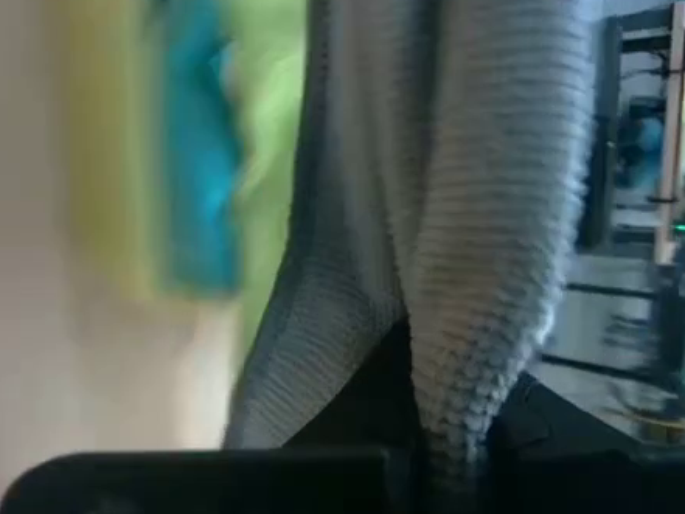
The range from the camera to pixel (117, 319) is 9 inches.
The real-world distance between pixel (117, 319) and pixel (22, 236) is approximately 2 inches.
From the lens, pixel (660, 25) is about 92 inches away.
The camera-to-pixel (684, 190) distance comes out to 93 inches.
